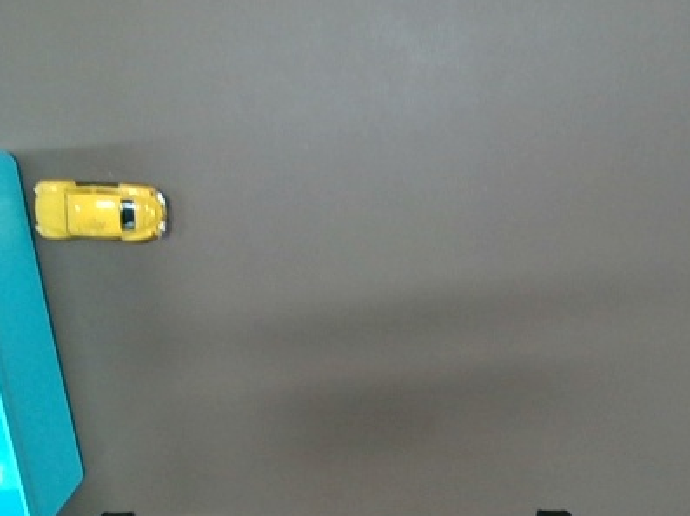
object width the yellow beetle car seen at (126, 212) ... 4.4 cm.
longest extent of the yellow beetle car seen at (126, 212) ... 10.4 cm.
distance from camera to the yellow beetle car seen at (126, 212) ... 54.3 cm.
